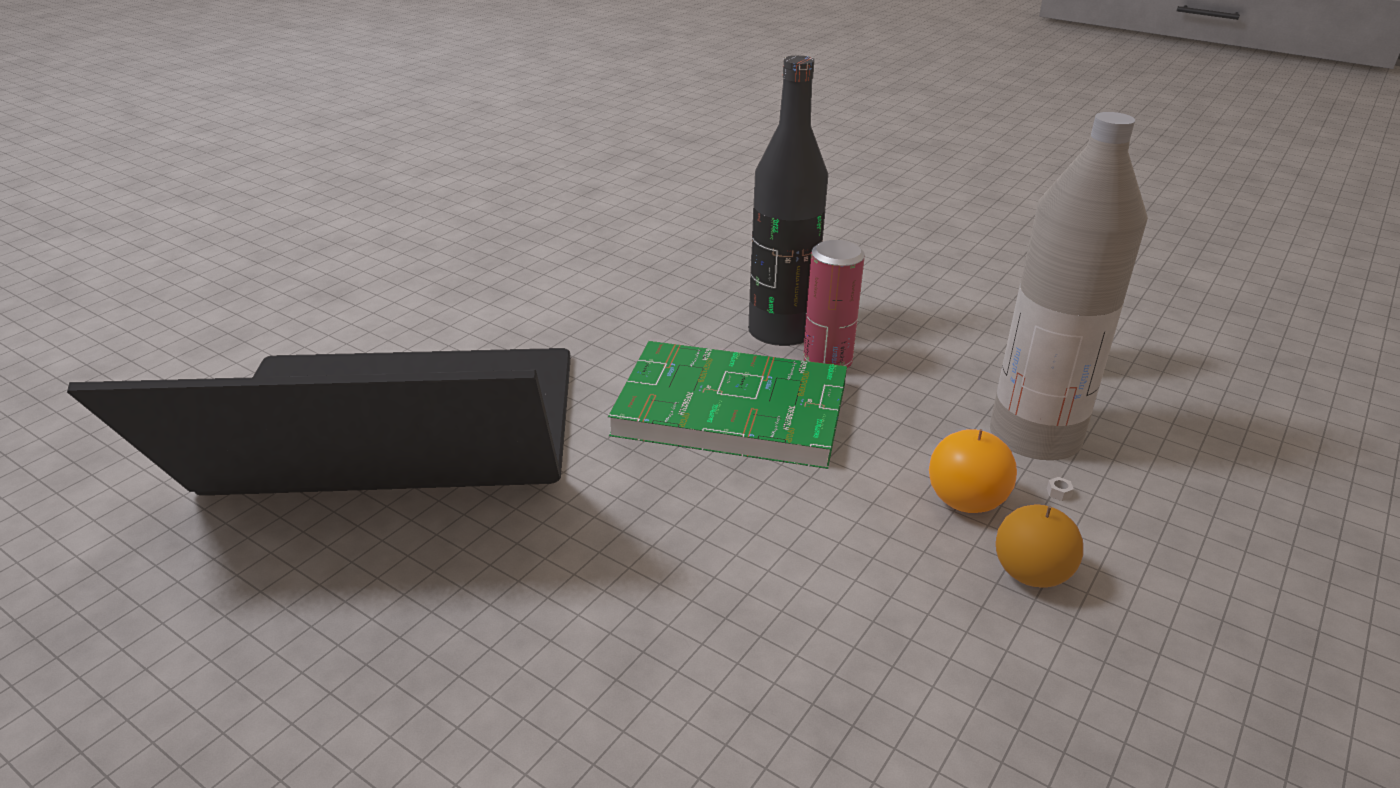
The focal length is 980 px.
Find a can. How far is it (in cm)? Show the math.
Position in the image: (833, 302)
Opposite edges: (826, 363), (839, 240)
Span in the image = sqrt((839 - 826)^2 + (363 - 240)^2) = 124 px
Actual span: about 12.8 cm
Depth = focal length * actual span / span in the image = 980 * 12.8 / 124 = 101.2 cm
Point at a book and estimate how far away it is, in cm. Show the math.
Position in the image: (731, 403)
Opposite edges: (624, 385), (837, 417)
Span in the image = sqrt((837 - 624)^2 + (417 - 385)^2) = 215 px
Actual span: about 21.2 cm
Depth = focal length * actual span / span in the image = 980 * 21.2 / 215 = 96.6 cm
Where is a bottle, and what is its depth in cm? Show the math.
Position in the image: (787, 214)
Opposite edges: (754, 197), (825, 203)
Span in the image = sqrt((825 - 754)^2 + (203 - 197)^2) = 71 px
Actual span: about 7.4 cm
Depth = focal length * actual span / span in the image = 980 * 7.4 / 71 = 102.1 cm
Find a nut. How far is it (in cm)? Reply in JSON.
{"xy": [1060, 488], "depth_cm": 87.9}
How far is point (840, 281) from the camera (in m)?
0.969
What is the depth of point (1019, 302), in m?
0.871
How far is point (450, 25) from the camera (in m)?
2.242
